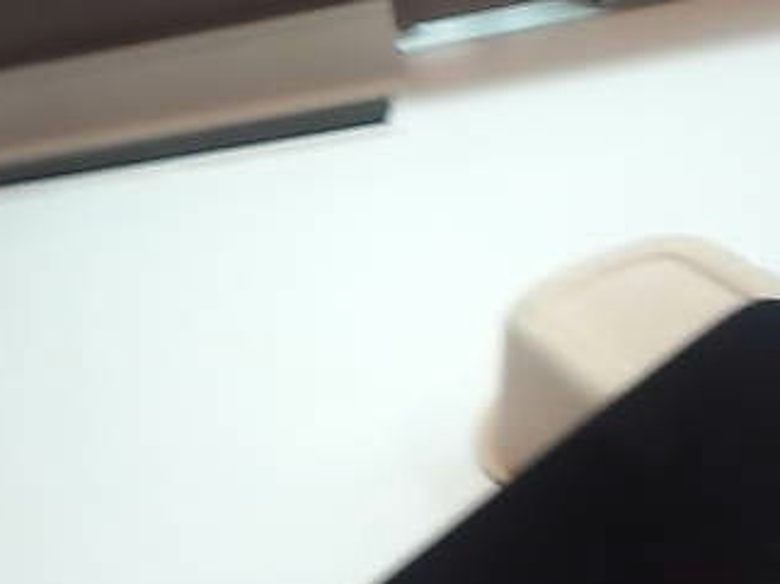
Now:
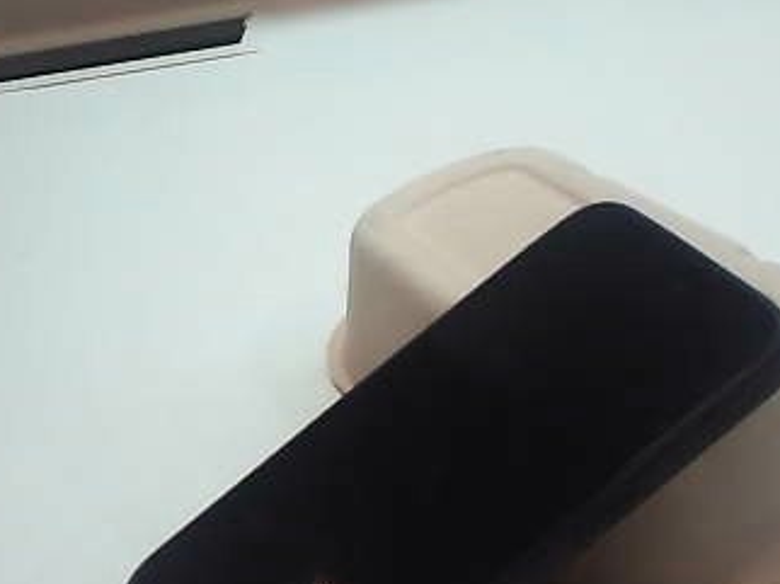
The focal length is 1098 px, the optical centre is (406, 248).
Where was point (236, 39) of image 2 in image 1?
[380, 119]
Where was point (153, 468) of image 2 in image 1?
[306, 546]
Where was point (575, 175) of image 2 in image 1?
[734, 266]
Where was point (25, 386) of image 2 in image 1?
[184, 458]
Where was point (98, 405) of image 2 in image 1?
[253, 480]
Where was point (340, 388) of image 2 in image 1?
[488, 472]
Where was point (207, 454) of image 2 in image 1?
[358, 533]
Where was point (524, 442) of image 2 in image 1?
[685, 542]
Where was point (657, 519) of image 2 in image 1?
out of view
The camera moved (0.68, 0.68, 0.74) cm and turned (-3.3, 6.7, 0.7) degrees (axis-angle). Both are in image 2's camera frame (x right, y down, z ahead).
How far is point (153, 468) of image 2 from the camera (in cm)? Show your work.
Same point in image 1: (306, 546)
Lens distortion: small
Without the rotation = (306, 546) rotated by (3.3, -6.7, -0.7) degrees = (180, 486)
Disparity in x = 180 - 153 = 27 px
Pixels from centre = 180 - 406 = -226 px
Depth = (focal length · move right - pixels from centre · move ahead) / disparity = (1098 · 0.68 - (-226) · 0.74) / 27 = (746.64 - (-167.24)) / 27 = 913.88 / 27 = 33.8 cm
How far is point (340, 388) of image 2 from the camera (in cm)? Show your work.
Same point in image 1: (488, 472)
Lens distortion: small
Without the rotation = (488, 472) rotated by (3.3, -6.7, -0.7) degrees = (362, 406)
Disparity in x = 362 - 340 = 22 px
Pixels from centre = 362 - 406 = -44 px
Depth = (focal length · move right - pixels from centre · move ahead) / disparity = (1098 · 0.68 - (-44) · 0.74) / 22 = (746.64 - (-32.56)) / 22 = 779.2 / 22 = 35.4 cm
